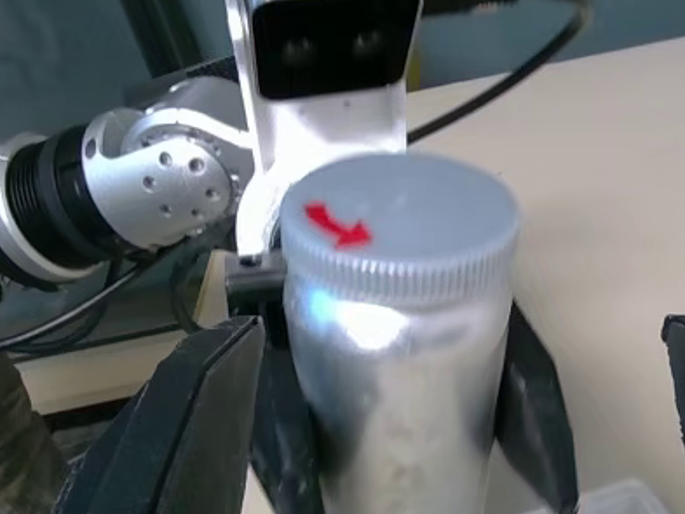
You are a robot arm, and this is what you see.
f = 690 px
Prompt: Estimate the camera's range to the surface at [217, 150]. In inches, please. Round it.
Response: 10 inches.

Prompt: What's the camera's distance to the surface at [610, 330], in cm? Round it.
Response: That's 37 centimetres.

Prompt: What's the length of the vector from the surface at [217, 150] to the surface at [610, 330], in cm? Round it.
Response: Around 24 centimetres.

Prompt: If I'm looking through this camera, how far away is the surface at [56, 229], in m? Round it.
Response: Its depth is about 0.27 metres.

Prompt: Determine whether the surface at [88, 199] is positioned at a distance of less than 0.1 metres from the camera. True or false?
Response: False.

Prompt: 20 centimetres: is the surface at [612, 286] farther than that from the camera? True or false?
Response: True.

